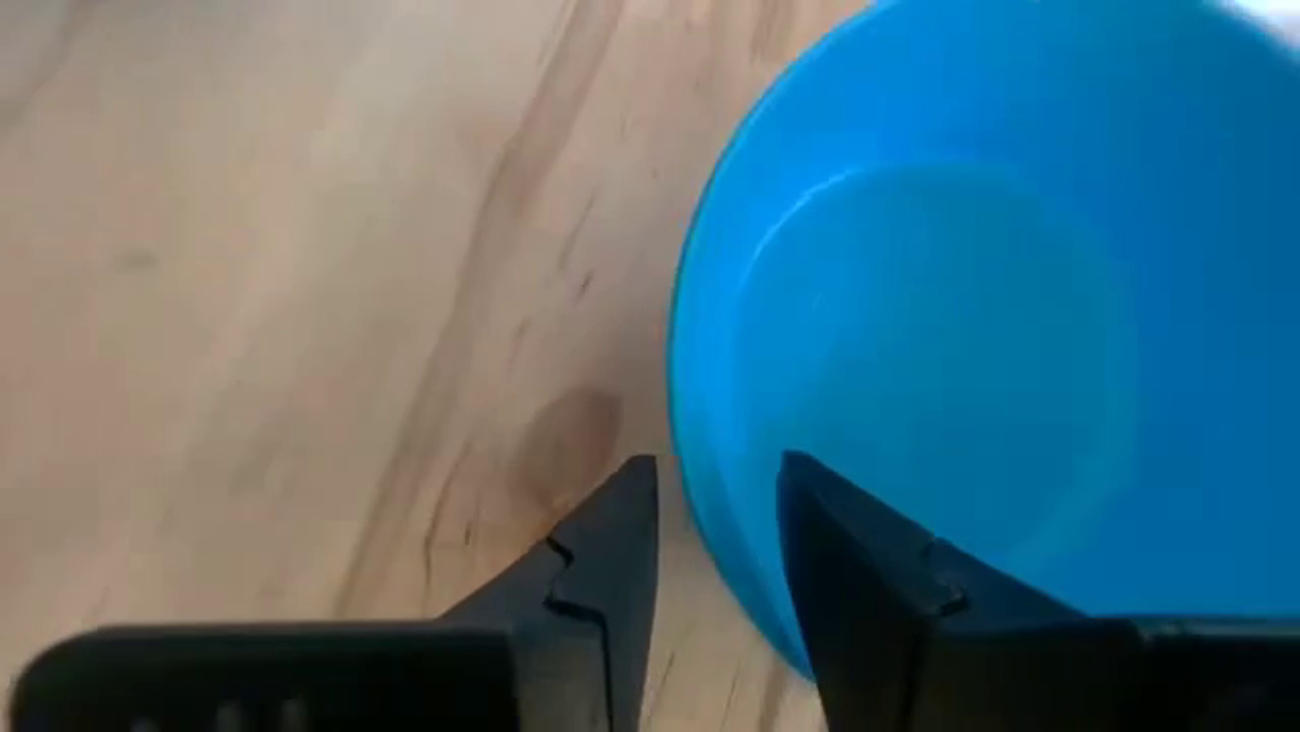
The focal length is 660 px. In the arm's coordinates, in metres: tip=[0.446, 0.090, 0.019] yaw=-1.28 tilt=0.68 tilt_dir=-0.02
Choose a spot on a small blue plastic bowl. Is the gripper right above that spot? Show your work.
Small blue plastic bowl: at (986, 301)
Going straight down, the gripper lands at: (721, 479)
Offset right in the image ≈ 0.053 m
Offset up in the image ≈ 0.035 m
Image right, in the arm's axes = (cos(yaw), sin(yaw)) = (cos(-1.28), sin(-1.28)) = (0.287, -0.958)
Image up, in the arm's axes = (-sin(yaw), cos(yaw)) = (0.958, 0.287)
Move = offset right · image right + offset up · image up = 0.053 · (0.287, -0.958) + 0.035 · (0.958, 0.287) = (0.049, -0.041) m
Target = tip + move = (0.446, 0.090) + (0.049, -0.041) = (0.495, 0.049) m
Length of the move = √(0.049² + (-0.041)²) = 0.064 m
Lined up (within 0.02 m)? 0.064 ≥ 0.02, so no
